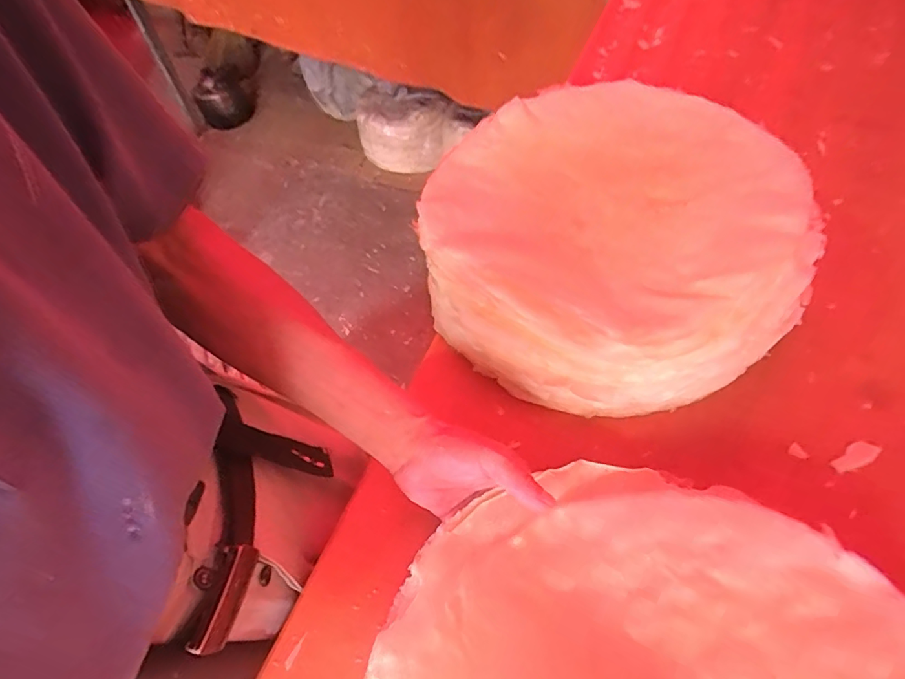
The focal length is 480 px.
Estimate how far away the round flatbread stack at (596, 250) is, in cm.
50.6
